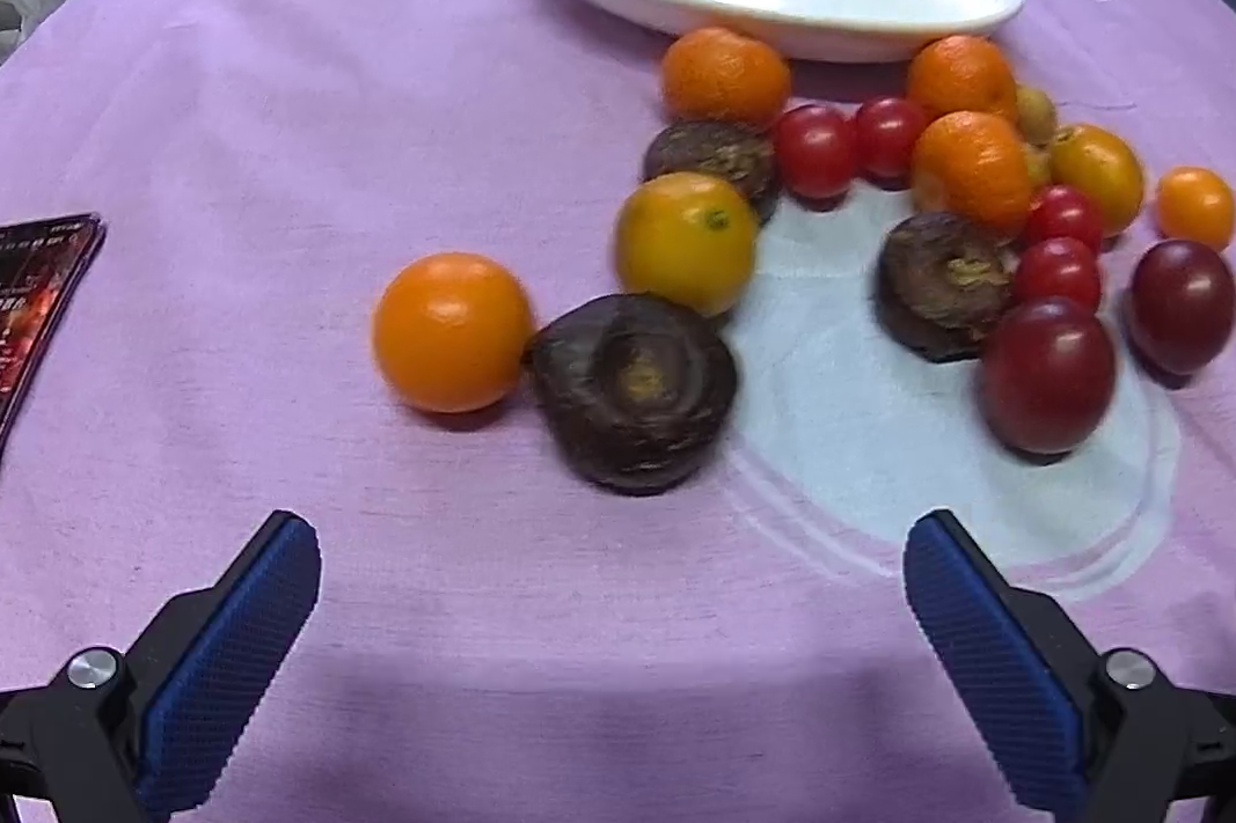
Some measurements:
- If the robot pushed the dark fruit at [1047, 366] sideways toward the small orange at [455, 324], would it push to the right or left, as seen by the camera?
= left
- Which half of the photo could you skip when looking for the dark fruit at [1047, 366], right or left?
= left
